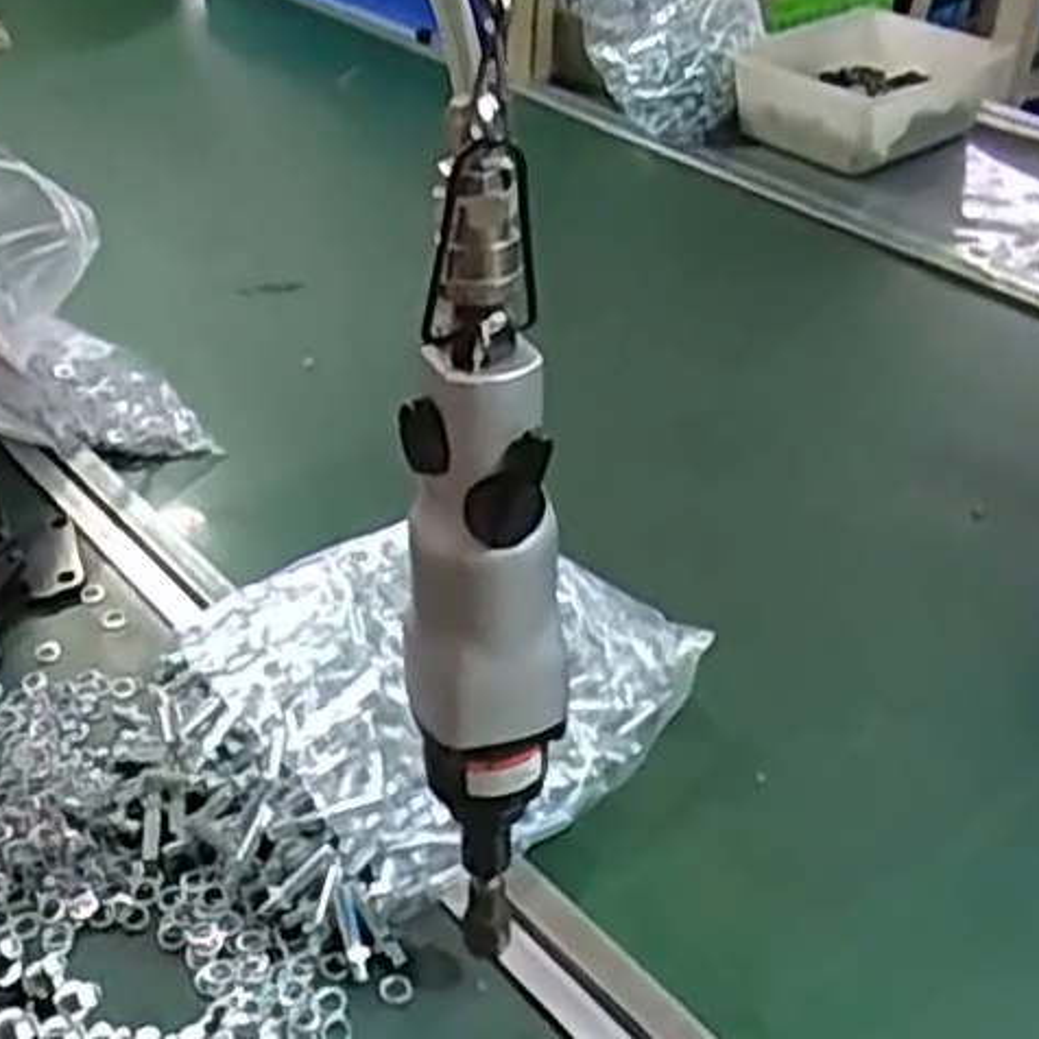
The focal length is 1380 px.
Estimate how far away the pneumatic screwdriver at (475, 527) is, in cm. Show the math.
Edge pixels: (458, 127), (508, 937)
Actual size across the line of sight ~ 25.4 cm
Apparent size = sqrt((508 - 458)**2 + (937 - 127)**2) = 812 px
Distance = focal length * actual size / apparent size = 1380 * 25.4 / 812 = 43.2 cm
